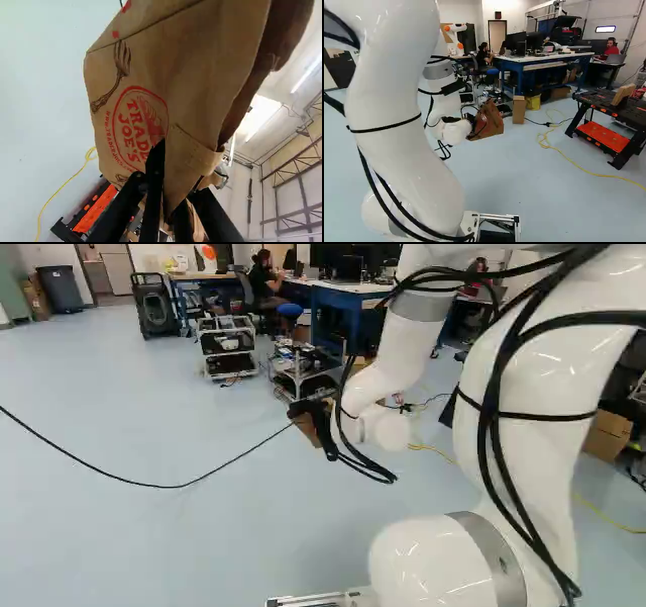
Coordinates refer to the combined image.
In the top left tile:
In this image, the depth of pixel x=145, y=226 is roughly 8.2 centimetres.
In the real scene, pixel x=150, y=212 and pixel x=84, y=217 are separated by 172.2 centimetres, point to point.
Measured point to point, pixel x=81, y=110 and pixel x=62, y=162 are 44.0 centimetres apart.
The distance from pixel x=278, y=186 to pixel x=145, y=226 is 666.6 centimetres.
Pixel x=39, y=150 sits 73.8 centimetres from the camera.
